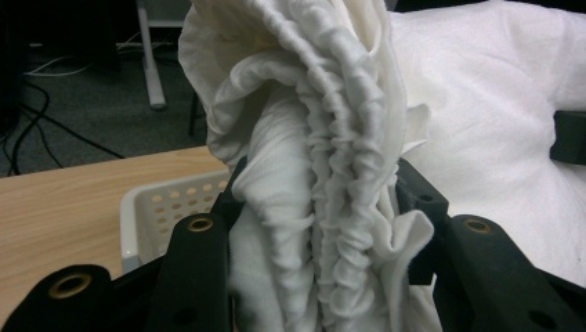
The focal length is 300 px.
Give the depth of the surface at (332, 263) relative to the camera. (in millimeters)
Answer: I'd estimate 73 mm.
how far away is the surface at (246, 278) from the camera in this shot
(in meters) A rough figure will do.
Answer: Close to 0.07 m.
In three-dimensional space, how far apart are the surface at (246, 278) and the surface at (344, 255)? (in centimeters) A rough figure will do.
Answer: Around 2 cm, point to point.
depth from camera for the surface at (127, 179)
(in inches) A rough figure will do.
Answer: Depth: 14 in.
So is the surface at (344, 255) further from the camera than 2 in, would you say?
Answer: yes
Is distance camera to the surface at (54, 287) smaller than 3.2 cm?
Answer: no
